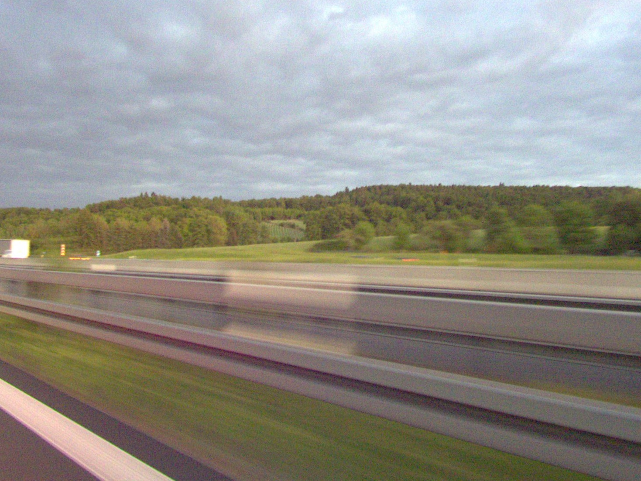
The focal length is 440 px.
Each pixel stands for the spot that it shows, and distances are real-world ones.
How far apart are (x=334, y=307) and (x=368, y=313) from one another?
131 centimetres

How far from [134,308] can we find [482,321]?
30.7ft

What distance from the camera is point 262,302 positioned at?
45.4 ft

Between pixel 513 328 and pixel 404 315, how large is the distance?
2493 mm

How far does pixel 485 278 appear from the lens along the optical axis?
17.7 metres

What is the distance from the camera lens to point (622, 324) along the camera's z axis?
2188mm

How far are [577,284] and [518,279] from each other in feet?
6.06

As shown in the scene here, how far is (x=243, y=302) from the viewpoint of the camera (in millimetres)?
13923

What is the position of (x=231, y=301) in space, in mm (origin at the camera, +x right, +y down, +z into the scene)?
(-2960, 1961, 14177)

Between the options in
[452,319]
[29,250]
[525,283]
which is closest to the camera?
[452,319]

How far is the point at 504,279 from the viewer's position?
56.8 feet

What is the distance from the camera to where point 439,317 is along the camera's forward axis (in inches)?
428

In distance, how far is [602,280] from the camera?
15536mm

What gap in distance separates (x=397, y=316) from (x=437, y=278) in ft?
27.3

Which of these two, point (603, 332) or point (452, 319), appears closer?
point (603, 332)

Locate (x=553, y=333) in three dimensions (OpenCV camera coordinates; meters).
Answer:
(4.63, 1.79, 9.17)

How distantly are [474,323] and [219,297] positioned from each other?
8.67 m

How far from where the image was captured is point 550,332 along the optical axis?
9.22 m

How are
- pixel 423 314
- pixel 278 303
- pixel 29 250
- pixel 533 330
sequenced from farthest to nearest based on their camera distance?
1. pixel 29 250
2. pixel 278 303
3. pixel 423 314
4. pixel 533 330

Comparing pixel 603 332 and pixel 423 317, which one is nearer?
pixel 603 332

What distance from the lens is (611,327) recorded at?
2.23 m

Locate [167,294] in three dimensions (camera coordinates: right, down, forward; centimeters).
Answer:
(-594, 204, 1638)

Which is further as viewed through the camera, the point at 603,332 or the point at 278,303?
the point at 278,303
